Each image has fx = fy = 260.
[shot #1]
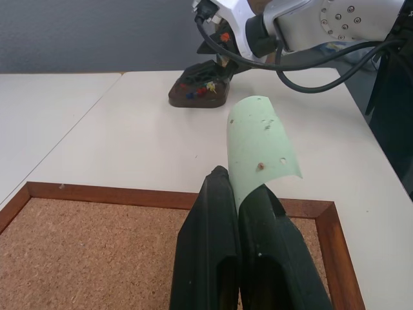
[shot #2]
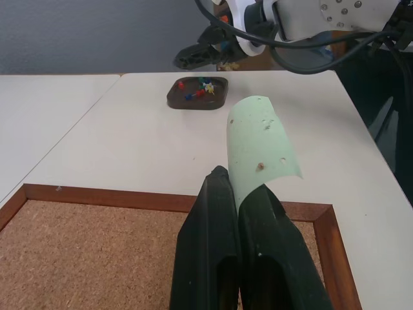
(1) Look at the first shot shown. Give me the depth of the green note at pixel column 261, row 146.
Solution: 77 millimetres
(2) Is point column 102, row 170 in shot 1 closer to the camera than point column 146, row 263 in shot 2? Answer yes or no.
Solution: No
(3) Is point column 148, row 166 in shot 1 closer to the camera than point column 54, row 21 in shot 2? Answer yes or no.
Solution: Yes
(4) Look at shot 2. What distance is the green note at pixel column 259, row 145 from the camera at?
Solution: 78 millimetres
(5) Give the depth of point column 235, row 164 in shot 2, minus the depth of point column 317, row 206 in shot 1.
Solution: -137 millimetres
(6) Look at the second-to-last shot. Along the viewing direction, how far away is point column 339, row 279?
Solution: 177 millimetres
